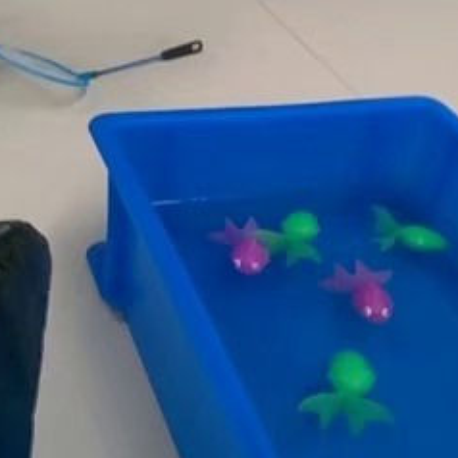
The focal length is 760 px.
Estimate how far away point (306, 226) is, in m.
0.375
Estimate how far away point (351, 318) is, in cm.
33.8
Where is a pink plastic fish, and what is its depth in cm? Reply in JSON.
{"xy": [368, 299], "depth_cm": 34.4}
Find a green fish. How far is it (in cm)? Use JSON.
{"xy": [301, 228], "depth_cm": 37.4}
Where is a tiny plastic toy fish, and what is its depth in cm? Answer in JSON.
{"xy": [353, 378], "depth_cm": 30.1}
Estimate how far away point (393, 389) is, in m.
0.306
